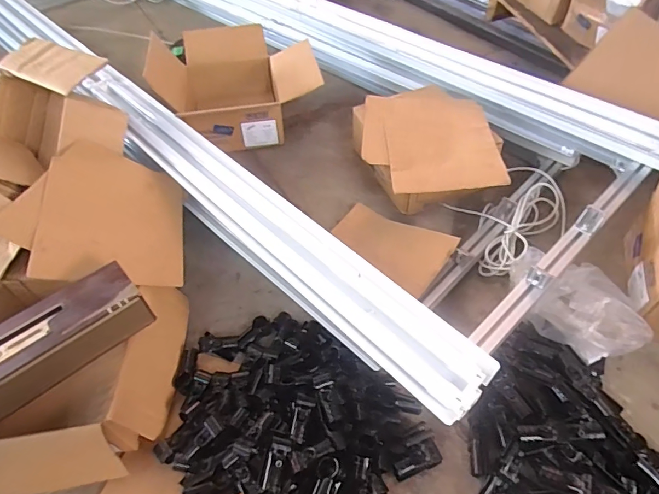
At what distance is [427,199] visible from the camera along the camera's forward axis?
107.6 cm

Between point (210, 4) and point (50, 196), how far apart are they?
68.89 inches

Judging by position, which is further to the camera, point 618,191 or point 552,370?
point 618,191

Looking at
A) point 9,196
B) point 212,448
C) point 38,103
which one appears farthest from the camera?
point 38,103

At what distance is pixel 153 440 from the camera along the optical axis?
2.497 feet

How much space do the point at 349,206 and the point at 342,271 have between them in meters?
0.422

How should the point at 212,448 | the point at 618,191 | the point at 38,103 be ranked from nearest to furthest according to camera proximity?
1. the point at 212,448
2. the point at 618,191
3. the point at 38,103

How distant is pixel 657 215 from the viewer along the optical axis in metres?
0.892

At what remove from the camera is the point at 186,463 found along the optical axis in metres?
0.738

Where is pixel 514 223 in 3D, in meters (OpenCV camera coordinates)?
(0.436, -0.055, 1.030)

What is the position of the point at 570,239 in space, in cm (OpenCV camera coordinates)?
(47.6, -1.6, 86.4)

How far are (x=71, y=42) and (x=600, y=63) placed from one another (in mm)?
1704

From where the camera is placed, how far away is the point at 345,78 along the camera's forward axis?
155.6 centimetres

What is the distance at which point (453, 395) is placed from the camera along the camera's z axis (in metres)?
0.607

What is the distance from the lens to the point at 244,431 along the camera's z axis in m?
0.731

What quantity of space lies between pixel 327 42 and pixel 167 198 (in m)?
0.961

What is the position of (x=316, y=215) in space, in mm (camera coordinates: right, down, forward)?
(-33, -82, 1122)

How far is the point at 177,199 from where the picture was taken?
3.201ft

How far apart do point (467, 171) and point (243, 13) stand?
140.6 centimetres

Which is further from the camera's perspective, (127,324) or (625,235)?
(625,235)

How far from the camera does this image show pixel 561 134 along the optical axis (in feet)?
3.683

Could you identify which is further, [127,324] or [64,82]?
[64,82]

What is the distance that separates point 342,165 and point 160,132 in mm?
502
